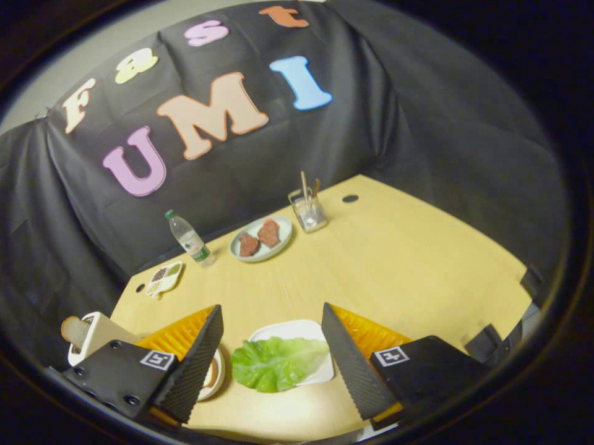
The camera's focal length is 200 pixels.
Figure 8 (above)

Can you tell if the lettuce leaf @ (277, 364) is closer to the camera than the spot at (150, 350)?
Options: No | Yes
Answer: No
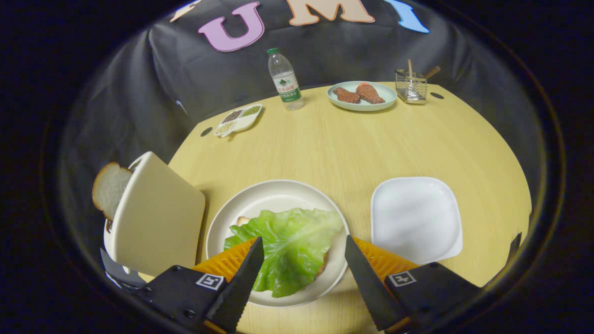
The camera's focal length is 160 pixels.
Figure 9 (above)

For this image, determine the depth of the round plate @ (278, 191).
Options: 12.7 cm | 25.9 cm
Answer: 25.9 cm
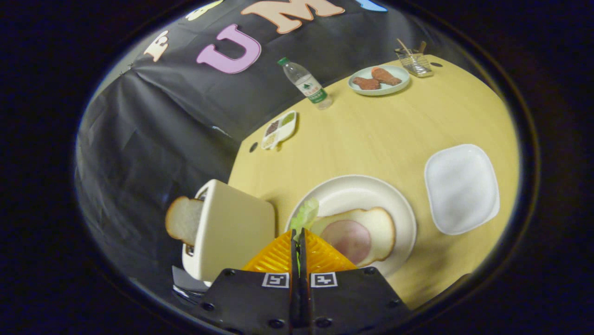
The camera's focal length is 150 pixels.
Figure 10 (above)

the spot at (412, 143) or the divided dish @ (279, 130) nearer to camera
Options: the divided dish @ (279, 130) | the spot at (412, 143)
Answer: the spot at (412, 143)
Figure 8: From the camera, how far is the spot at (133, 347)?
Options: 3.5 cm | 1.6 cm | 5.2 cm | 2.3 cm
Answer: 5.2 cm
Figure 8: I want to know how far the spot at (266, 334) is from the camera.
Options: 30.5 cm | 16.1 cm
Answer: 30.5 cm
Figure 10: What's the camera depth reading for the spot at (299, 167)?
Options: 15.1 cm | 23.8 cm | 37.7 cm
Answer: 37.7 cm
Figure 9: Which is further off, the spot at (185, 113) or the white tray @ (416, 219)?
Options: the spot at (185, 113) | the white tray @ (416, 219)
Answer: the spot at (185, 113)
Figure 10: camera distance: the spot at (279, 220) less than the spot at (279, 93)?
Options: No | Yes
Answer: Yes
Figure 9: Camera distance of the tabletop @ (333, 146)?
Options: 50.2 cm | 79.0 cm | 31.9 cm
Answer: 31.9 cm
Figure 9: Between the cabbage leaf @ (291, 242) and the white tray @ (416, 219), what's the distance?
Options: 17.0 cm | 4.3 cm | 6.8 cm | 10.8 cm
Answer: 17.0 cm
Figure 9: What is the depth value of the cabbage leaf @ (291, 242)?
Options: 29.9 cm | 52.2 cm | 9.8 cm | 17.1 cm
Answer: 17.1 cm
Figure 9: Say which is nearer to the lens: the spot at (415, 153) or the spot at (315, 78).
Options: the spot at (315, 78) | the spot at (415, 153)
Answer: the spot at (415, 153)
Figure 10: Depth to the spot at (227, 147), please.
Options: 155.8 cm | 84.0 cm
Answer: 84.0 cm
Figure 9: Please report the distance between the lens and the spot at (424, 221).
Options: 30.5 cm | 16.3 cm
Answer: 16.3 cm
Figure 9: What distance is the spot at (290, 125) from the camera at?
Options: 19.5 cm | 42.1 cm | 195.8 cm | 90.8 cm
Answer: 42.1 cm
